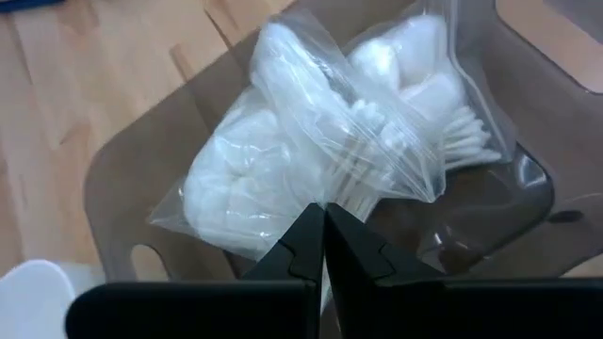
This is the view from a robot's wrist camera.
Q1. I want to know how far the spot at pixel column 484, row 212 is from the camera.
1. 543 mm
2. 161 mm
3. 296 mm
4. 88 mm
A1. 2

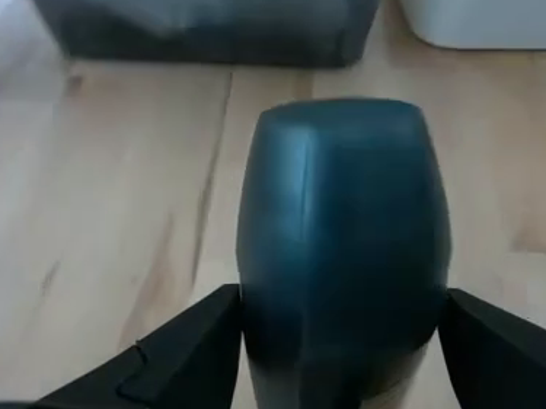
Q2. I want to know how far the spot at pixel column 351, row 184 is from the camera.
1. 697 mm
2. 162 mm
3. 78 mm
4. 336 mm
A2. 3

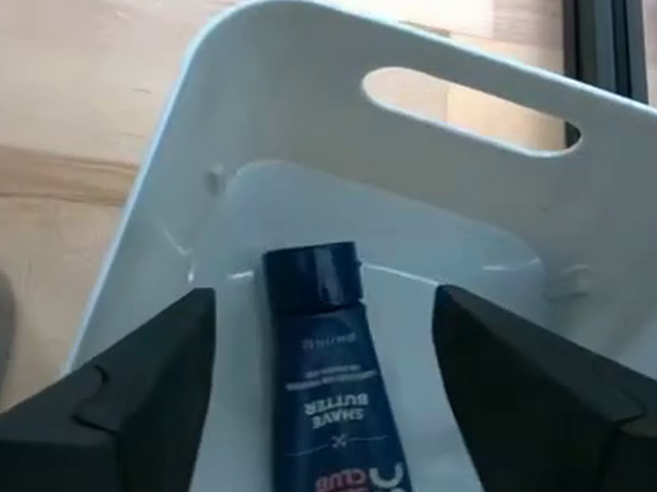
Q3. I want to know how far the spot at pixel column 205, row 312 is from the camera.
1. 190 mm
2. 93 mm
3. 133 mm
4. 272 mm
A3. 2

